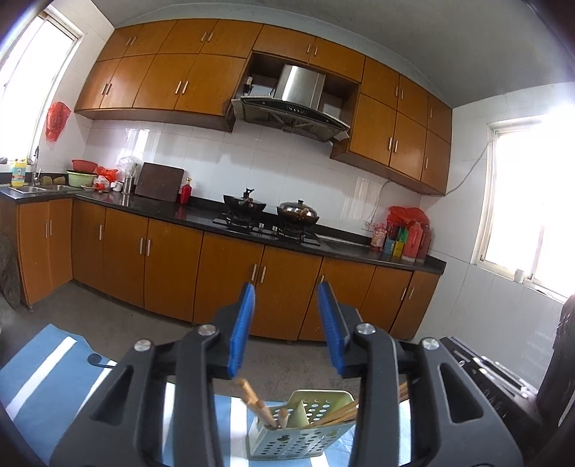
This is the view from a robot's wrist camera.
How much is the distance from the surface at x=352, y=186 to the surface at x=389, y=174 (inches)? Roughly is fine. Around 15 in, point to point.
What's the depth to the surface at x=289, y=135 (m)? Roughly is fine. About 1.83 m.
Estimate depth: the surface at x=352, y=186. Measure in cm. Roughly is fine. About 199 cm.
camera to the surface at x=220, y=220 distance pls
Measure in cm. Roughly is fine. The depth is 150 cm.
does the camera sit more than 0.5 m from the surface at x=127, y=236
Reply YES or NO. YES.
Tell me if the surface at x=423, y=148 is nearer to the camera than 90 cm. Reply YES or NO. NO.
